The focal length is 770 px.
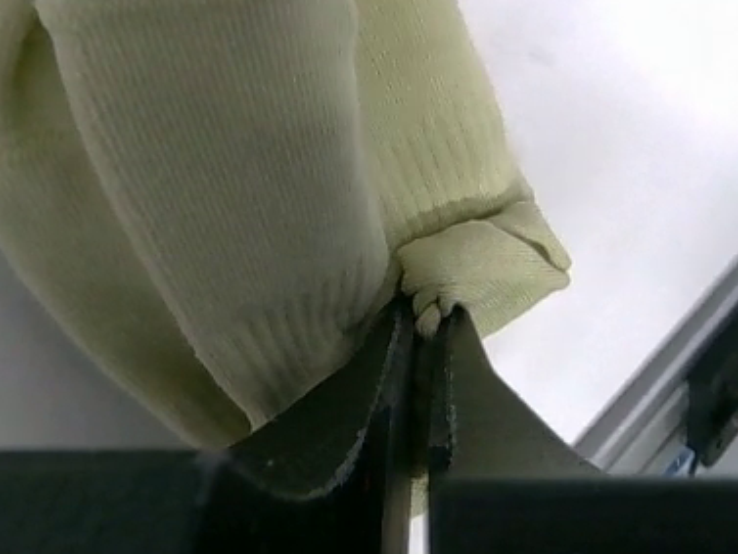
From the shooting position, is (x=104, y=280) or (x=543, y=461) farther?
(x=104, y=280)

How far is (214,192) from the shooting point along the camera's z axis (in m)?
0.102

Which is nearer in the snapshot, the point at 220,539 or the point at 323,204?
the point at 220,539

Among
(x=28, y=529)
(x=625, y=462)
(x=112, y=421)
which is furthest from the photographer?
(x=625, y=462)

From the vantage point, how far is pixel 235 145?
100mm

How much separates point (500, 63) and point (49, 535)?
128mm

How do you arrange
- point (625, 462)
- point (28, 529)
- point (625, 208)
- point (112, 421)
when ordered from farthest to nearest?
point (625, 462), point (625, 208), point (112, 421), point (28, 529)

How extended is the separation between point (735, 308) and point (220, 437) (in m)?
0.231

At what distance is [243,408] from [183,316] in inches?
0.83

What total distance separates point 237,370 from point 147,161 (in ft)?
0.121

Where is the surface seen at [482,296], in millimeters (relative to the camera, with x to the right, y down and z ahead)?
(21, 4, 140)

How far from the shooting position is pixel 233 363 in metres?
0.118

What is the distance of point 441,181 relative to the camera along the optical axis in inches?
5.19

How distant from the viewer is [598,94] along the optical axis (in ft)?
0.562

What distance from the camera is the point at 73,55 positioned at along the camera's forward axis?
0.282ft

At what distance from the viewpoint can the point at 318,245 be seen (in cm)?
11.4

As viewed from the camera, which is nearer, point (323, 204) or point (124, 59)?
point (124, 59)

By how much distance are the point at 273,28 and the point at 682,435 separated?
0.903ft

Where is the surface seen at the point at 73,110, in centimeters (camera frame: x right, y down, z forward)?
(-3.3, -1.9, 9.0)

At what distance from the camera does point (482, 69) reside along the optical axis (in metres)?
0.130

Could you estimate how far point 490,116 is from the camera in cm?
13.3

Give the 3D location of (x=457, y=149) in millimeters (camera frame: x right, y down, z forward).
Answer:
(15, -22, 131)
